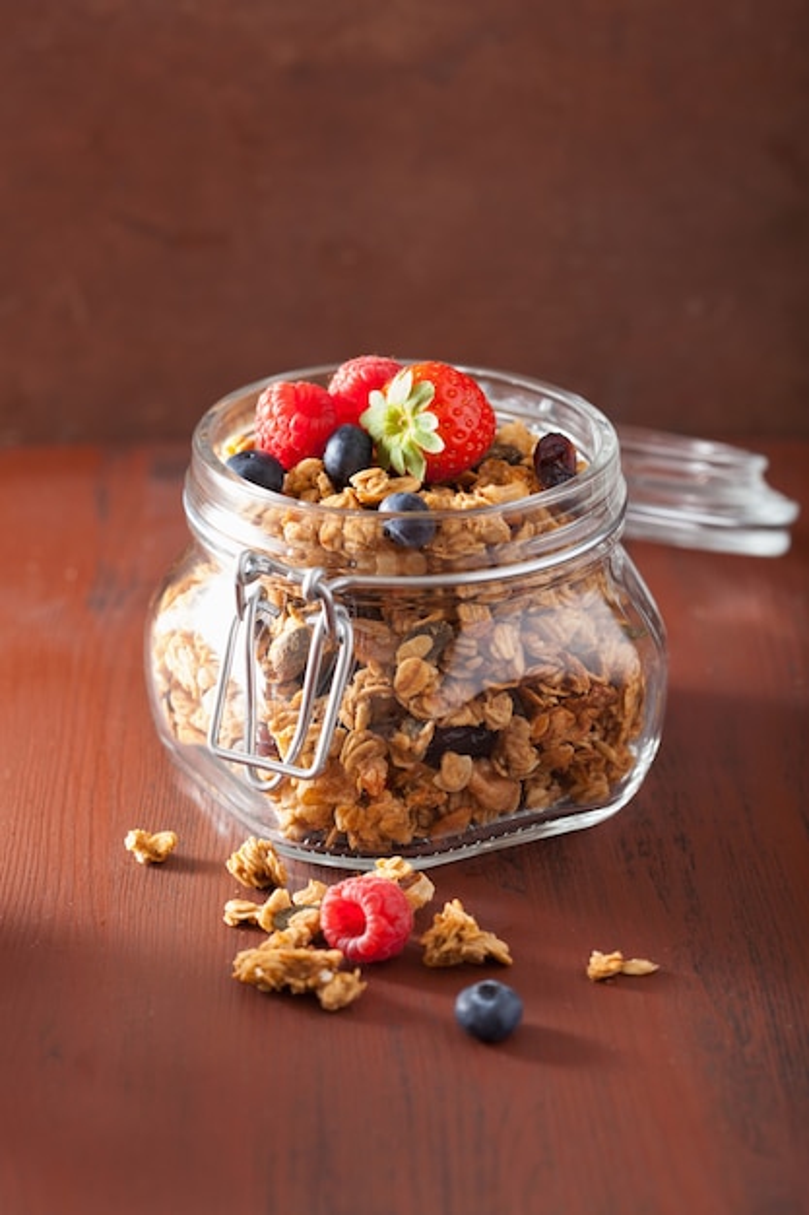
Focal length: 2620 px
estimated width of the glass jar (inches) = 4
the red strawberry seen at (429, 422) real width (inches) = 1
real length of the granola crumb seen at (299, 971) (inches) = 1
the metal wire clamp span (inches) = 2
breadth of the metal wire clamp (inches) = 1
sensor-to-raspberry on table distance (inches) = 21
